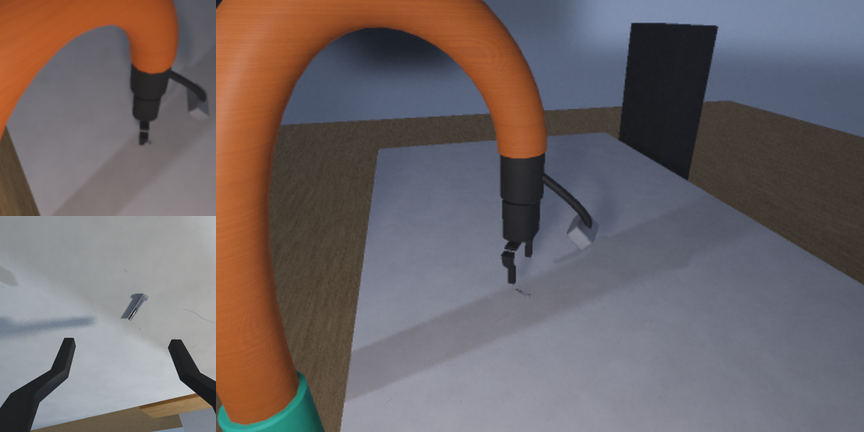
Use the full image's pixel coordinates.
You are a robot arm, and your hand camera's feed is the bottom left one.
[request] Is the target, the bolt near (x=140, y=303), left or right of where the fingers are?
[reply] I'd say right.
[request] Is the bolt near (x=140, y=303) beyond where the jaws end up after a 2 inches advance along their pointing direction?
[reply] Nope.
